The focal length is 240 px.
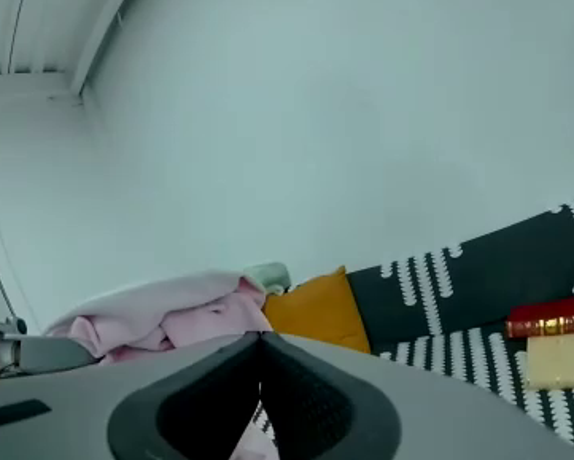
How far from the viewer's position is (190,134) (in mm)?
1213

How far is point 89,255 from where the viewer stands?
139.7cm

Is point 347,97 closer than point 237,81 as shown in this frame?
Yes

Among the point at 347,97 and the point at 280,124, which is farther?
the point at 280,124

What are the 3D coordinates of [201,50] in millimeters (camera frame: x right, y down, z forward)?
(-437, -955, 1023)

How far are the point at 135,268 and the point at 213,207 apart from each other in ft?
3.451

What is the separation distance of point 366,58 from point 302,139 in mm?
401

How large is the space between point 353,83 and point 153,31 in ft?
4.446

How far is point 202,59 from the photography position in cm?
103.6

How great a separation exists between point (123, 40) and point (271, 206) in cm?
172.6

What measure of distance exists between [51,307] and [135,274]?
709 mm

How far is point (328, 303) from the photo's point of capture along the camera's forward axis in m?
0.929

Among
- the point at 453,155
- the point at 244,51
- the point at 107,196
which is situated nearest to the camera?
the point at 453,155

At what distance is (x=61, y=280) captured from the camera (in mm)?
1200

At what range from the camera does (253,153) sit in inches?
42.46

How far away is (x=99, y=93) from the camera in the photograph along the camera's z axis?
1506 millimetres

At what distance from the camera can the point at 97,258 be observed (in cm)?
143.8

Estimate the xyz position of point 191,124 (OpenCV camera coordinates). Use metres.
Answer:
(-0.524, -0.584, 1.190)

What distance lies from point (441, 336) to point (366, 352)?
293mm

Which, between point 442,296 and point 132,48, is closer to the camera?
point 442,296

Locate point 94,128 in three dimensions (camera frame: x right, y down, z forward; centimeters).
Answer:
(-163.3, -86.2, 156.1)

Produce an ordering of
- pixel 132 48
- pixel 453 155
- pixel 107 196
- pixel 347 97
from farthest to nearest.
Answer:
pixel 107 196 → pixel 132 48 → pixel 347 97 → pixel 453 155

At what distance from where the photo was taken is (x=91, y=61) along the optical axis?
1265 millimetres
